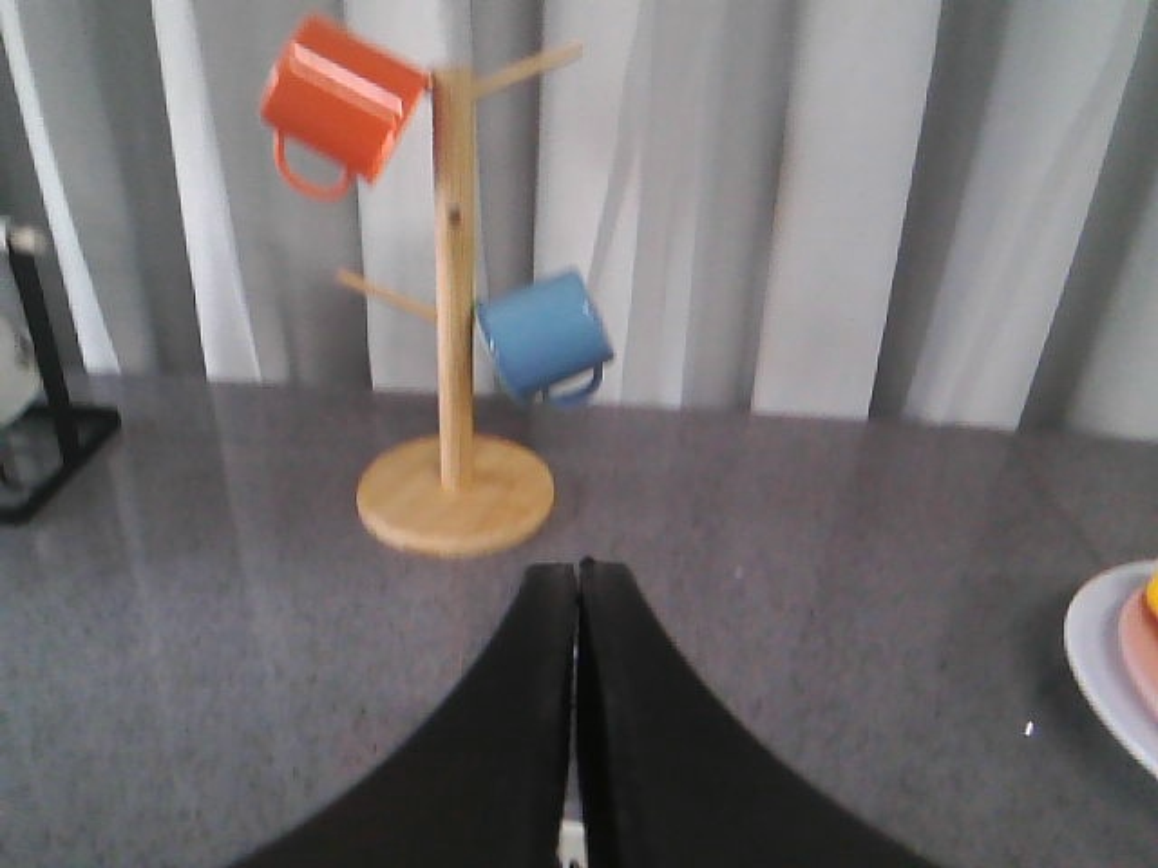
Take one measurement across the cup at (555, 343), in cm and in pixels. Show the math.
True span: about 6.7 cm
Edges: (495, 366), (600, 326)
Apparent span = sqrt((600 - 495)^2 + (366 - 326)^2) = 112 px
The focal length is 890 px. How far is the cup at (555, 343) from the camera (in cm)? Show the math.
Distance = focal length * true span / apparent span = 890 * 6.7 / 112 = 53.2 cm
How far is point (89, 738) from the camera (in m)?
0.425
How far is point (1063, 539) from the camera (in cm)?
61.1
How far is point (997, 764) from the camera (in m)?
0.447
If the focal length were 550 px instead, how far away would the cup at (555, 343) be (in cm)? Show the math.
Distance = focal length * true span / apparent span = 550 * 6.7 / 112 = 32.9 cm
